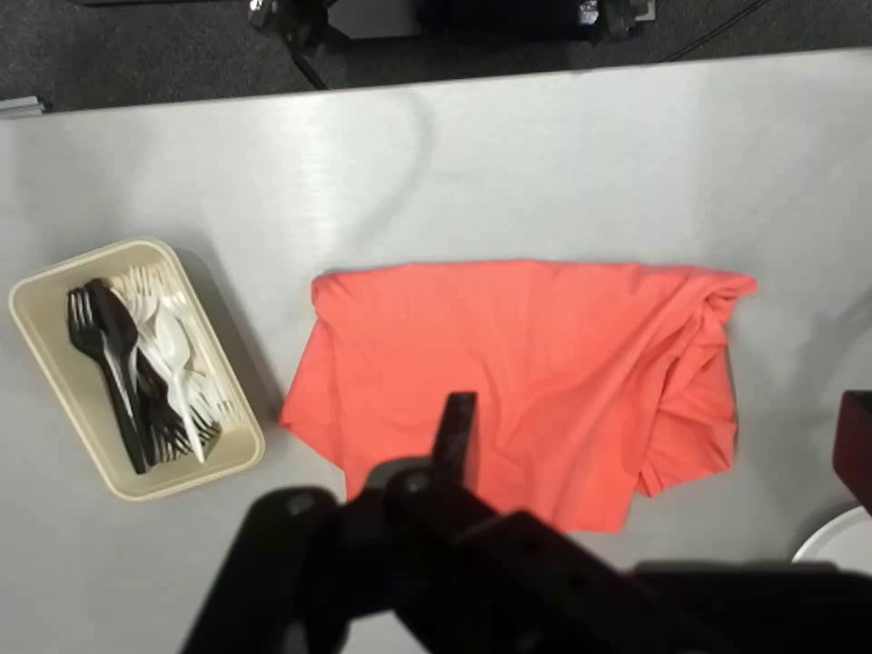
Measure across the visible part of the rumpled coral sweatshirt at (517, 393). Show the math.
Real span ≈ 41.1 cm
Edge pixels: (293, 382), (735, 404)
Span in pixels = √((735 - 293)² + (404 - 382)²) = 443 px
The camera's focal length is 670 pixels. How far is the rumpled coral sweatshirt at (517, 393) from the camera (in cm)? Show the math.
Depth = focal length · real span / span in pixels = 670 · 41.1 / 443 = 62.2 cm
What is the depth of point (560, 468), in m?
0.614
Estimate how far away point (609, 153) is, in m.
0.573
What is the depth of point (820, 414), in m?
0.643
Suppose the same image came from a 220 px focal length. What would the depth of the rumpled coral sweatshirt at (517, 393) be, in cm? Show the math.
Depth = focal length · real span / span in pixels = 220 · 41.1 / 443 = 20.4 cm
